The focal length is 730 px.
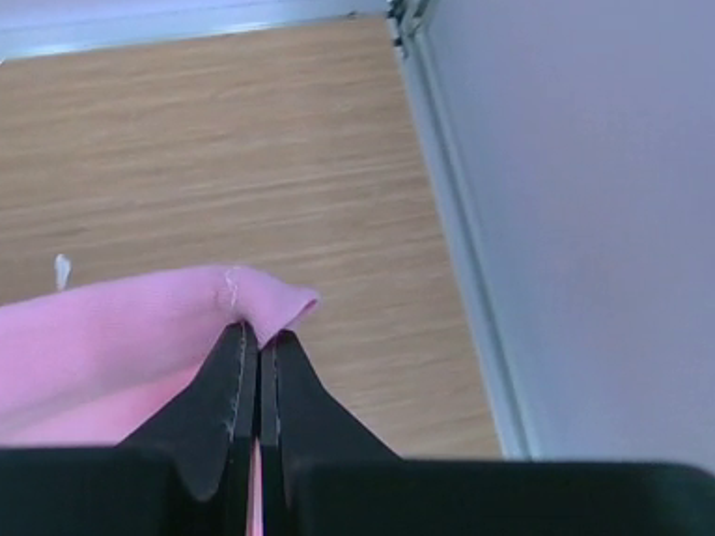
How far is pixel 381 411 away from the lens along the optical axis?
546 millimetres

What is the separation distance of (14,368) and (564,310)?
1.439 feet

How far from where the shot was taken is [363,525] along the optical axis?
0.033 meters

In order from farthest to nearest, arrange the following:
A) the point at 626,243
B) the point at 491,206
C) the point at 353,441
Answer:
the point at 491,206
the point at 626,243
the point at 353,441

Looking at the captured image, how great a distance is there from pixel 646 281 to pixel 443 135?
26.4cm

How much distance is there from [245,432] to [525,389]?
54.5cm

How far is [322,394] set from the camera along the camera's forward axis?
10.5cm

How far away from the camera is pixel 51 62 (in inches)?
22.74

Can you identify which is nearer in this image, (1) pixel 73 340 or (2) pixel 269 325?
(2) pixel 269 325

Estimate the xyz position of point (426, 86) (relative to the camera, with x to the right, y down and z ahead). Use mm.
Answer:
(62, -165, 674)

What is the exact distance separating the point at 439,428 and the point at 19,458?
534mm

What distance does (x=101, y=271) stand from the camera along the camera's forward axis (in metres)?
0.536

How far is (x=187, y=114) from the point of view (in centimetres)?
58.6

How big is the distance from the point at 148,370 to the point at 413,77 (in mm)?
537

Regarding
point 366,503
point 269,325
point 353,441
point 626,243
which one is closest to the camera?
point 366,503

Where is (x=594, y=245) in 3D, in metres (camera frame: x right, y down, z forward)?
(0.154, -0.015, 0.501)

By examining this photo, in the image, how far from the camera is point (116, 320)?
0.175 meters

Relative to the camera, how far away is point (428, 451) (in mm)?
545

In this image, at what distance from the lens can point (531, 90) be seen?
1.780ft

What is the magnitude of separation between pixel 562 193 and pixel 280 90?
243mm

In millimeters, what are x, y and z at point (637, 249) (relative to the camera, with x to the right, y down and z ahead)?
(166, -11, 457)

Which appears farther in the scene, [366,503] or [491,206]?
[491,206]
